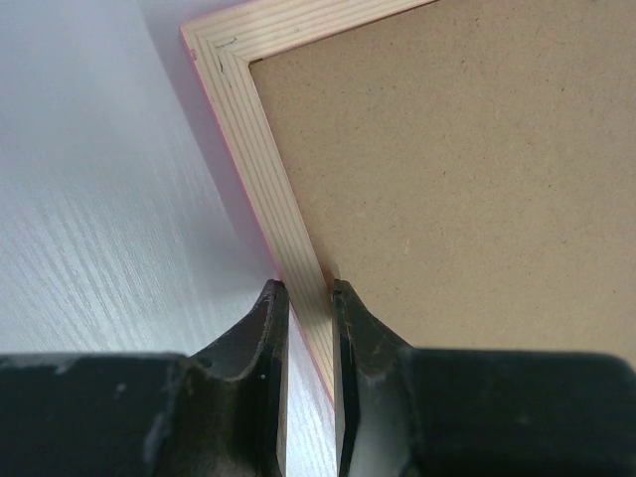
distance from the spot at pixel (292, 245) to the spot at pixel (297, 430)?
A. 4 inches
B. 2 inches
A
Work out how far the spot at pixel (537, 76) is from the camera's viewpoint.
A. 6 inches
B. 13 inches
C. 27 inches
A
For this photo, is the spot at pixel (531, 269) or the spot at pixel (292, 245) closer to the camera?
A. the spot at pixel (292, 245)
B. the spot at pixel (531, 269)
A
